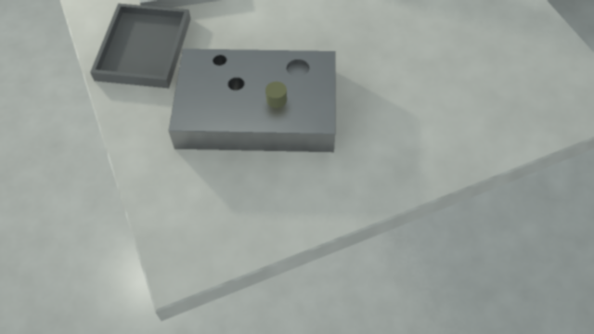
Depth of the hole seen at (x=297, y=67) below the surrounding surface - 0.007 meters
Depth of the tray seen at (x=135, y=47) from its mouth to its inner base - 0.011 meters
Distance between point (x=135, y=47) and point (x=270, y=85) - 0.195 meters
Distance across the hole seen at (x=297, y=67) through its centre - 0.025 meters
